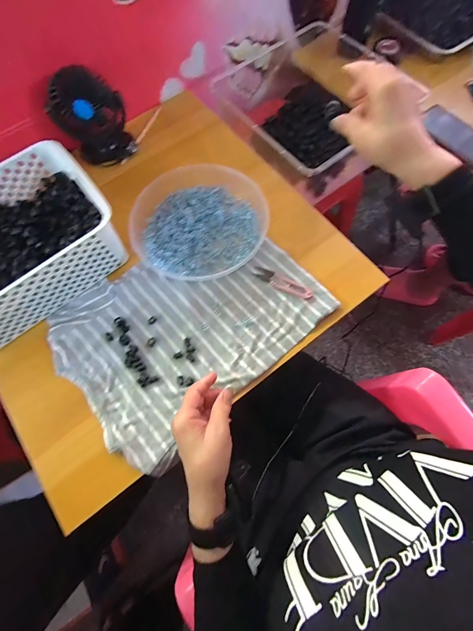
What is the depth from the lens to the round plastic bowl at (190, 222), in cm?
49.2
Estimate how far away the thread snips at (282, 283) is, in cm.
47.2
